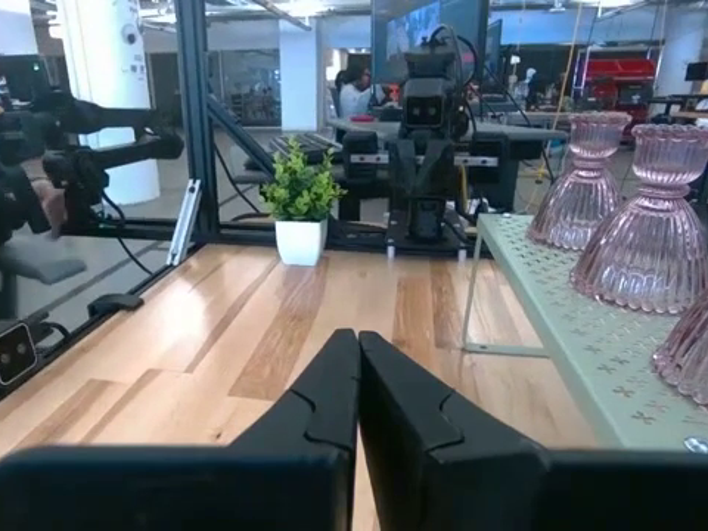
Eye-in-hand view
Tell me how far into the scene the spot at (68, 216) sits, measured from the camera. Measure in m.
0.793 m

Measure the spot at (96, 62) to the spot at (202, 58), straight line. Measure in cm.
347.9 cm

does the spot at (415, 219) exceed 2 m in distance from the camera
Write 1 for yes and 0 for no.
0

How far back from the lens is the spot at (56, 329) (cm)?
47.6 cm

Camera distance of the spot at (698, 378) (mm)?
188 mm

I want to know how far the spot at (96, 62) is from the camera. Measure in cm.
345.9 cm

